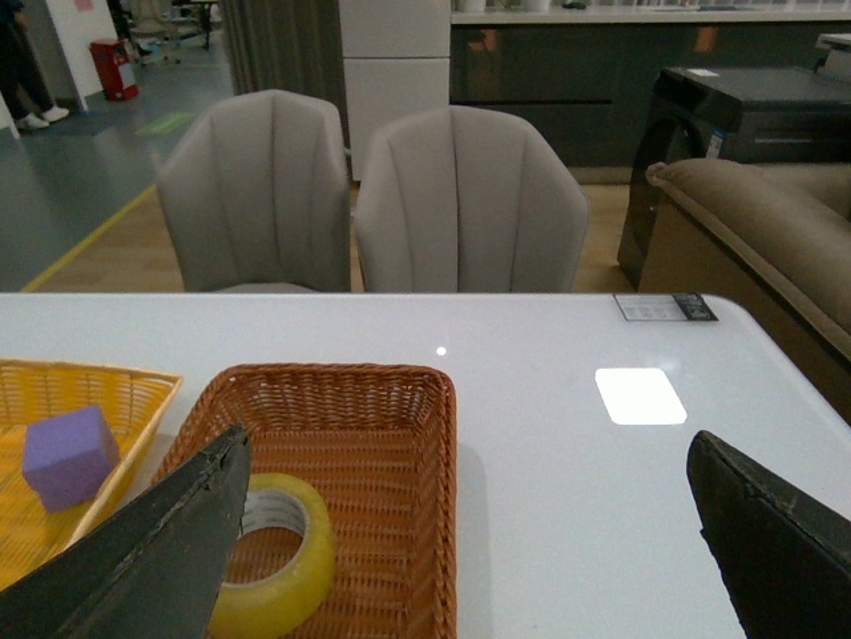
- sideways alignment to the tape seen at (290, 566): 10.5 centimeters to the left
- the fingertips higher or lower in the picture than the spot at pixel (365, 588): higher
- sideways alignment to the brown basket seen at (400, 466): 3.3 centimeters to the left
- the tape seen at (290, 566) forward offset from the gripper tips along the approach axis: 16.3 centimeters
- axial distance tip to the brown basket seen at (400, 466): 30.2 centimeters
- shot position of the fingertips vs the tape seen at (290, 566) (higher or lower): higher
